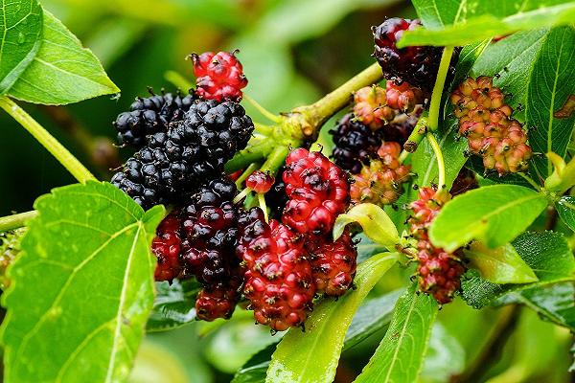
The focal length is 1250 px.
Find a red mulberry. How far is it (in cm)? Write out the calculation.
Pixel: (275, 272)
Edge pixels: (256, 208), (291, 326)
Apparent size = √((291 − 256)² + (326 − 208)²) = 123 px
Physical size ≈ 2.2 cm
Depth = focal length × physical size ÷ apparent size = 1250 × 2.2 ÷ 123 = 22.4 cm
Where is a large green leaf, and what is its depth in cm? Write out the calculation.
Pixel: (487, 216)
Edge pixels: (429, 233), (546, 198)
Apparent size = √((546 − 429)² + (233 − 198)²) = 122 px
Physical size ≈ 2.0 cm
Depth = focal length × physical size ÷ apparent size = 1250 × 2.0 ÷ 122 = 20.5 cm
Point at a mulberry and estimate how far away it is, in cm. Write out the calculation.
Pixel: (185, 153)
Edge pixels: (127, 193), (244, 112)
Apparent size = √((244 − 127)² + (193 − 112)²) = 142 px
Physical size ≈ 2.7 cm
Depth = focal length × physical size ÷ apparent size = 1250 × 2.7 ÷ 142 = 23.8 cm
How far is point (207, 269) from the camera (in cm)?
22.8
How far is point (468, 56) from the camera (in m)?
0.233
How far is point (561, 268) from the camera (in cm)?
21.4
